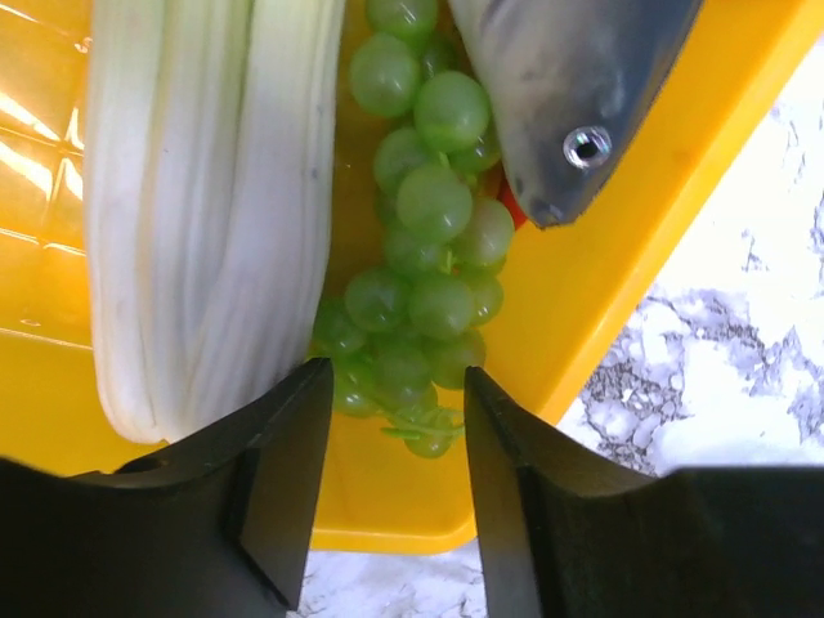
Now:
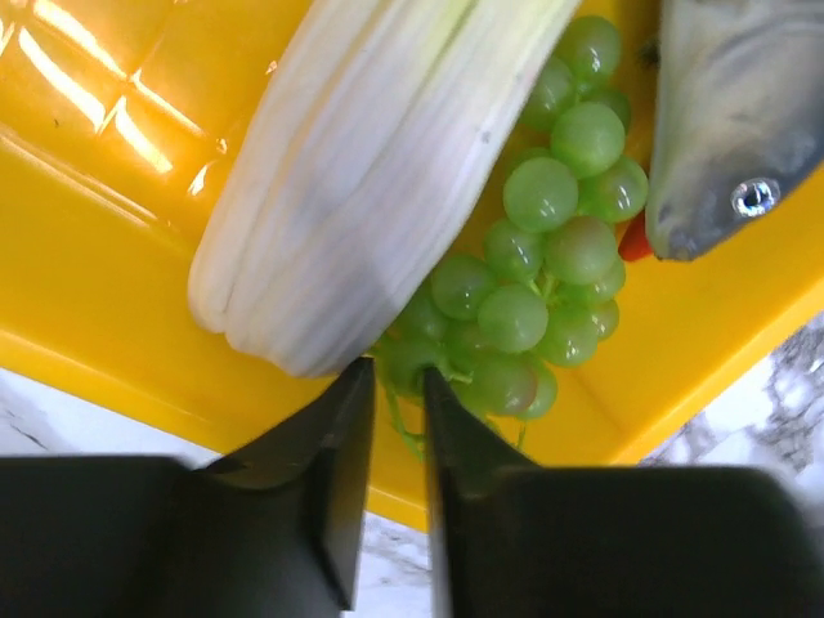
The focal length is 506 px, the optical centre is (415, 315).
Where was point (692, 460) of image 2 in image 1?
hidden
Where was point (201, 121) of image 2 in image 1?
out of view
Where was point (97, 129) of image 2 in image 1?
out of view
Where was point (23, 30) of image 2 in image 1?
out of view
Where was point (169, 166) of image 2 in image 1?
out of view
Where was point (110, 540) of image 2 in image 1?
on the gripper
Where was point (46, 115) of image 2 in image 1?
out of view
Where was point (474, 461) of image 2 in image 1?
on the gripper
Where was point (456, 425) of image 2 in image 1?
on the gripper
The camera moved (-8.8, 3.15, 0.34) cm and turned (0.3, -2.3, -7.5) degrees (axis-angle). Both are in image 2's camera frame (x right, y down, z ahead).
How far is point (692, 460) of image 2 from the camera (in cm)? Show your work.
Match in image 1: hidden, so can't triangulate
Depth by eye: about 27.0 cm
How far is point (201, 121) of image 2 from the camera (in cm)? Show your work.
Match in image 1: out of view, so can't triangulate
Depth by eye: about 14.1 cm
